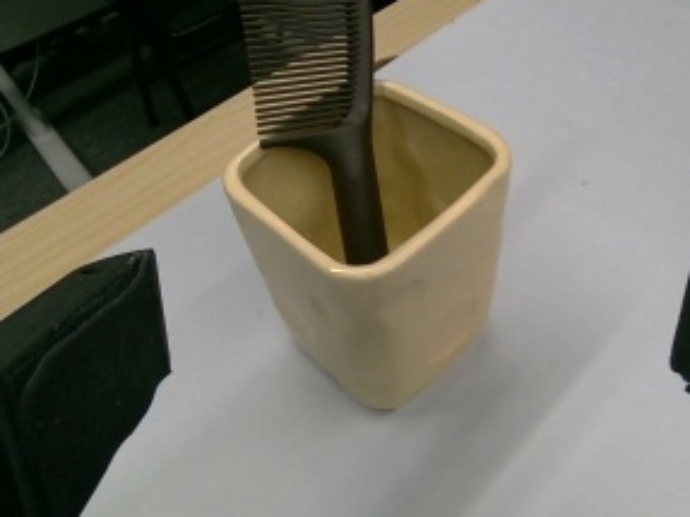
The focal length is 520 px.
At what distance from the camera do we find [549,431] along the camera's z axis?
0.720 feet

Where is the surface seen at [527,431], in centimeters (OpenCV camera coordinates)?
(8.0, 7.6, 22.1)

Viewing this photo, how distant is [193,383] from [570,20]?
1.309 feet

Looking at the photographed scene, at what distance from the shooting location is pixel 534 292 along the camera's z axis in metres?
0.26

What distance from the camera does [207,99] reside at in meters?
1.57

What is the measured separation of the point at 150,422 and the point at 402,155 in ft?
0.56

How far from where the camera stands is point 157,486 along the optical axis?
23.1 centimetres

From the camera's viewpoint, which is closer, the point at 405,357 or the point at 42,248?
the point at 405,357

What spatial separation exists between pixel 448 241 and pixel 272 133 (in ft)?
0.26

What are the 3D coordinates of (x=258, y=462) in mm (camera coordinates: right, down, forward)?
(-38, 90, 231)

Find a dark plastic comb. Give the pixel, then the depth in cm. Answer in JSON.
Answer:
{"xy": [323, 92], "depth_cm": 19.3}

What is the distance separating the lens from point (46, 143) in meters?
1.49

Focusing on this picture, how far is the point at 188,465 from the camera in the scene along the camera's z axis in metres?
0.23

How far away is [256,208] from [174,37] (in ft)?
3.21

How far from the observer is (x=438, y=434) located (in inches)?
8.92

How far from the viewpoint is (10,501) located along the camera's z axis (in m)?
0.06

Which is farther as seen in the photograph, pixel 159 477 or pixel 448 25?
pixel 448 25

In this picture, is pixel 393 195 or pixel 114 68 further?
pixel 114 68
